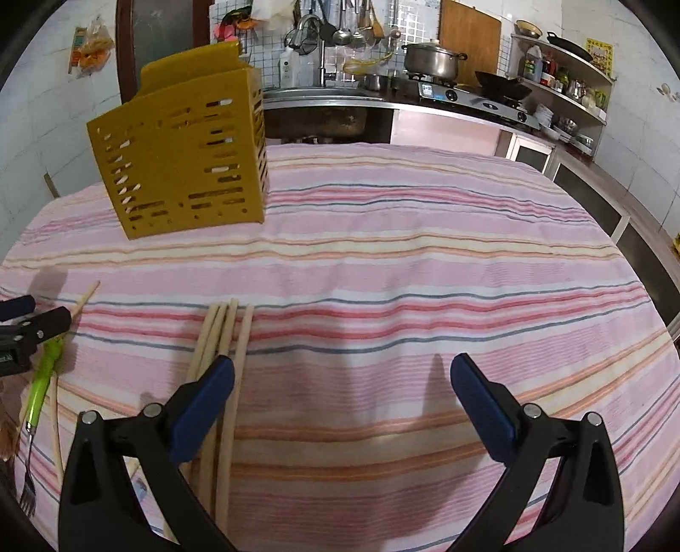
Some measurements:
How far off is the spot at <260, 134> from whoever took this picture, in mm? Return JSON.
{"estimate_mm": 193}
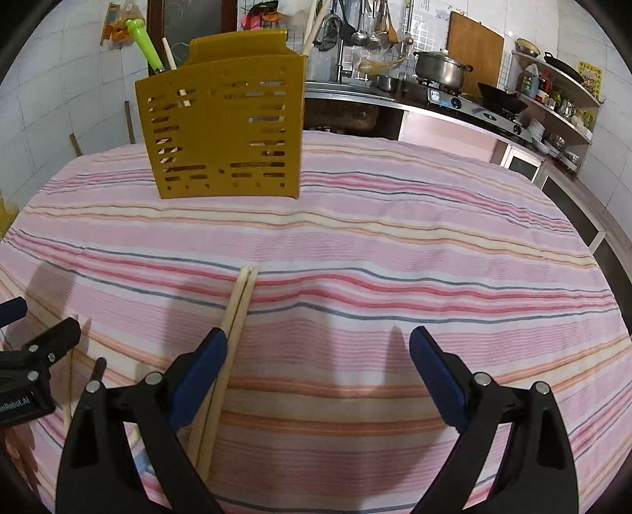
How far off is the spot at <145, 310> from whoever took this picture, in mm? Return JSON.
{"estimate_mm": 128}
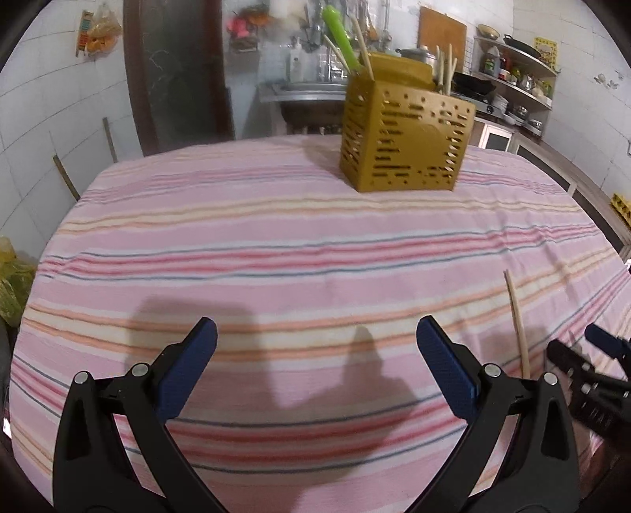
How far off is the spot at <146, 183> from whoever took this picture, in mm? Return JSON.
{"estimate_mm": 273}
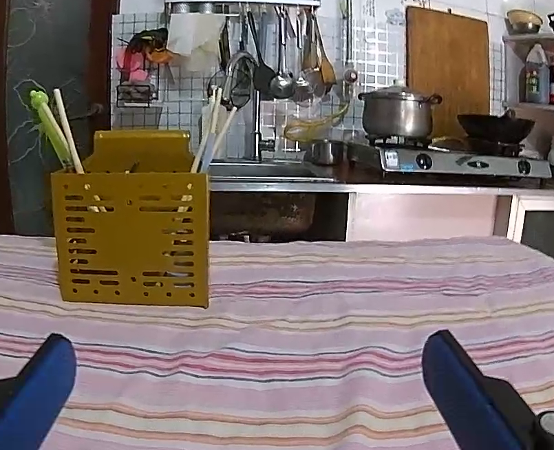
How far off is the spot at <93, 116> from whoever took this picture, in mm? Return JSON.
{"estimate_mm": 1578}
